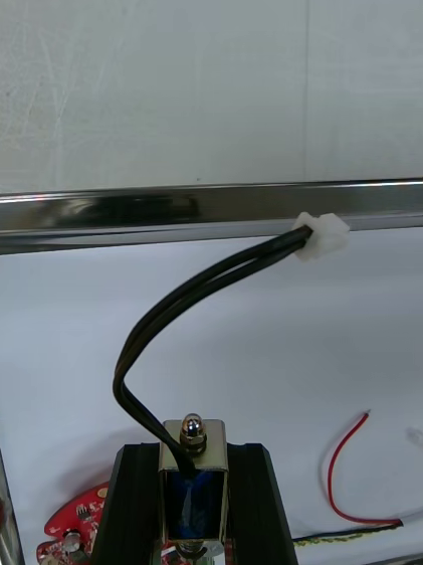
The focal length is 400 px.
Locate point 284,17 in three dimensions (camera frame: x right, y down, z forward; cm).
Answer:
(2.7, -9.7, 14.2)

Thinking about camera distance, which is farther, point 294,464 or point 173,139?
point 294,464

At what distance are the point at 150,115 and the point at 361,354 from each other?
0.146 metres

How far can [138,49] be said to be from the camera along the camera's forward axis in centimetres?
13.5

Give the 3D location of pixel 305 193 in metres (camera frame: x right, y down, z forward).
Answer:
(0.031, -0.030, 0.132)

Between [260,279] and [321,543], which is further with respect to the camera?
[321,543]

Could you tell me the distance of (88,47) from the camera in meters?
0.131

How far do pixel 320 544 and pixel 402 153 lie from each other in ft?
0.717

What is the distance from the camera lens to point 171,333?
17.0 centimetres

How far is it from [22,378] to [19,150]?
91mm

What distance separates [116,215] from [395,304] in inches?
5.49

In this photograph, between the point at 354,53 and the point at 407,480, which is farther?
the point at 407,480

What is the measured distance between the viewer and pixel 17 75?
12.9 cm

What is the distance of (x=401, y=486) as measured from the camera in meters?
0.233

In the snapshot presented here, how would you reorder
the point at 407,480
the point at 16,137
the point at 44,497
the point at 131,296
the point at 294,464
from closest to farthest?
1. the point at 16,137
2. the point at 131,296
3. the point at 44,497
4. the point at 294,464
5. the point at 407,480

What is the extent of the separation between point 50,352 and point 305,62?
0.501 feet

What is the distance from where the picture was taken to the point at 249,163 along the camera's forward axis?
0.156m

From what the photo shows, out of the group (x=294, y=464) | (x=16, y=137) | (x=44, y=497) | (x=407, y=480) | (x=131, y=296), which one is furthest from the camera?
(x=407, y=480)

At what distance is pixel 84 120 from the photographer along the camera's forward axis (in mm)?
138

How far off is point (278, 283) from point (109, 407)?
0.093m

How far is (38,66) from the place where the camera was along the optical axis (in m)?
0.130

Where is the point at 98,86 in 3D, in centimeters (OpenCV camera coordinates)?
(-4.0, -6.9, 13.6)

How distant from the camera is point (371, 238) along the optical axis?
0.177 meters
